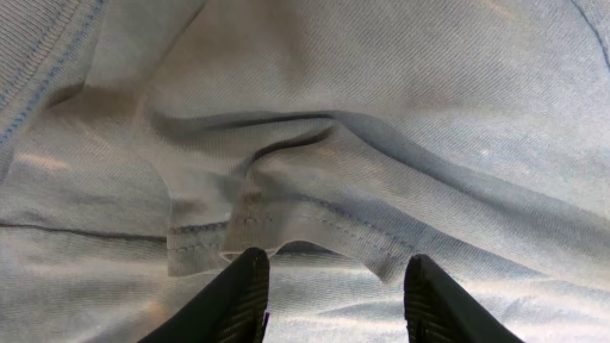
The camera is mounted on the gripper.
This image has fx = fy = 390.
The TCP must translate sideways to align with the cloth at (381, 89), by 1.3 cm right.
Measured along the approach axis, the fingertips are short of the cloth at (381, 89) by 3.1 cm.
In the tool frame, the cloth at (381, 89)'s up/down displacement from the approach line is 3.5 cm up.
